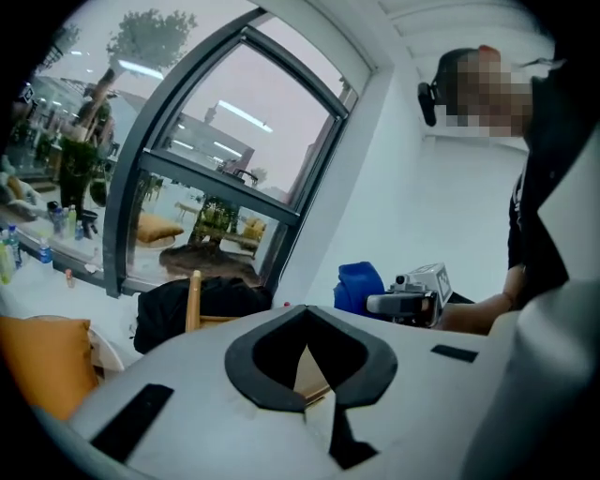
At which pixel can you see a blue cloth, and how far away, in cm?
(356, 286), 18.4 centimeters

